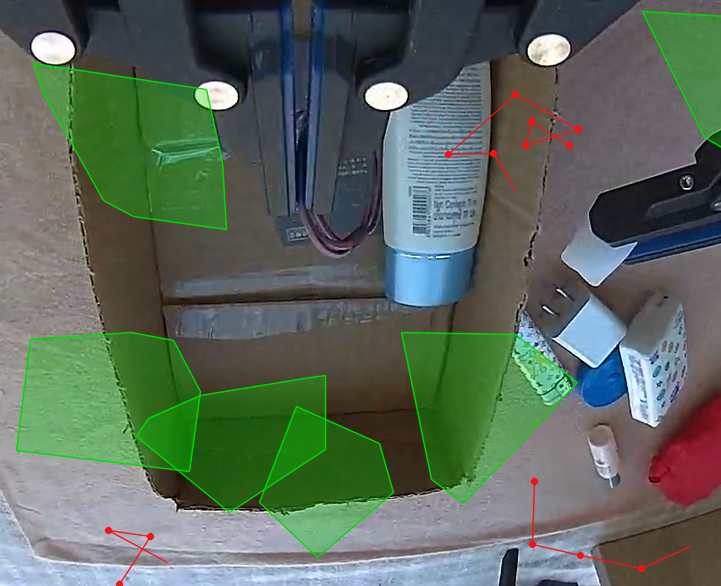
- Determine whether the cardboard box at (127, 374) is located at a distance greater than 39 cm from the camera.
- no
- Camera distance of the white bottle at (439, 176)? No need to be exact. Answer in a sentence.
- The estimated depth of the white bottle at (439, 176) from the camera is 21 cm.
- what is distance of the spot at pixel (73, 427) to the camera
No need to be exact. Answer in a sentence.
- The spot at pixel (73, 427) is at a depth of 28 cm.
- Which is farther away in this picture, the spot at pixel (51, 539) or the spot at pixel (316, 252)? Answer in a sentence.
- Of the pair the spot at pixel (51, 539) and the spot at pixel (316, 252), the one farther out is the spot at pixel (51, 539).
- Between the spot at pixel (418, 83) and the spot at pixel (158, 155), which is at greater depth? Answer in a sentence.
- Seen from the camera, of the spot at pixel (418, 83) and the spot at pixel (158, 155) the further one is the spot at pixel (158, 155).
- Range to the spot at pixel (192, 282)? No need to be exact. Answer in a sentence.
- The distance between the camera and the spot at pixel (192, 282) comes out to 25 cm.
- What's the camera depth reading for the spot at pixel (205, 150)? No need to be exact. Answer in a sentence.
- The distance between the camera and the spot at pixel (205, 150) comes out to 22 cm.
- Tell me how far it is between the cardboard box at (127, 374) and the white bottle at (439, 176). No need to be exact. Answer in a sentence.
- The estimated distance from the white bottle at (439, 176) to the cardboard box at (127, 374) is 16 cm.
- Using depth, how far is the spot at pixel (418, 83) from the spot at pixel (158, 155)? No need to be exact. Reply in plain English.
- Straight-line distance, the spot at pixel (418, 83) to the spot at pixel (158, 155): 17 cm.
